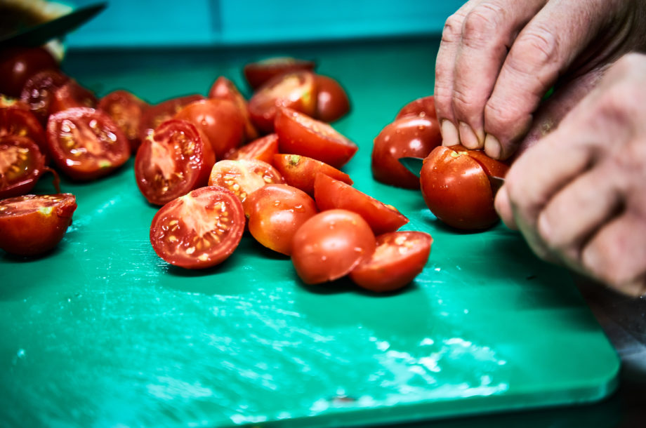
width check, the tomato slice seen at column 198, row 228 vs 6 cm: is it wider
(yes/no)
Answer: no
